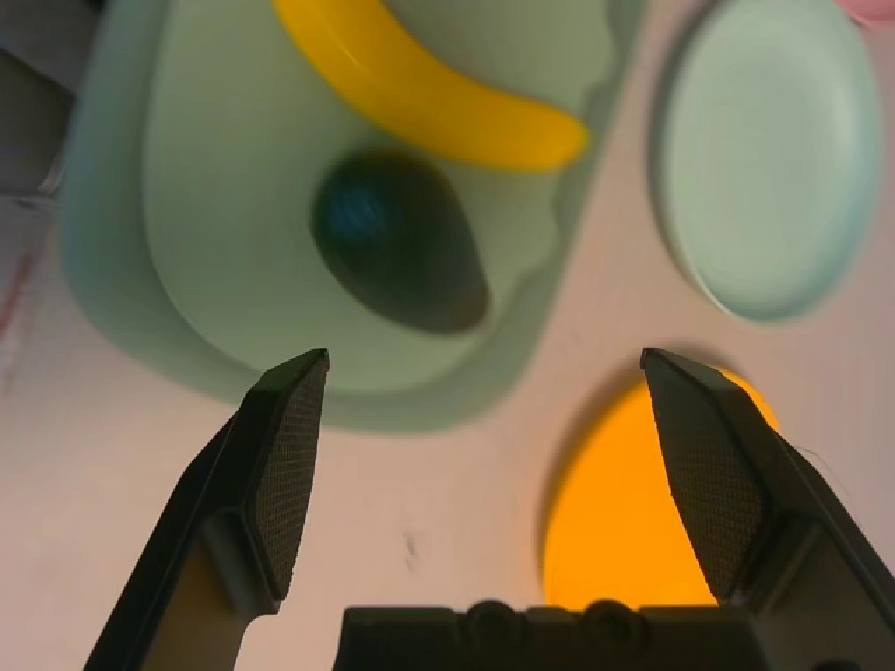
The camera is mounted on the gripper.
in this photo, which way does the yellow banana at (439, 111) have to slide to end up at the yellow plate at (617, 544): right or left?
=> Right.
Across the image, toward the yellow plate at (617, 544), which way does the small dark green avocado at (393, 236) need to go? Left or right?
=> Right.
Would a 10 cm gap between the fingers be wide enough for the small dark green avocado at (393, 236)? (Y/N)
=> Y.
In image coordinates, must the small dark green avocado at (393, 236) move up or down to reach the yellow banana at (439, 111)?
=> Up.
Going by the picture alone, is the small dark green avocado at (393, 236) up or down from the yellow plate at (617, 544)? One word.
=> Up.
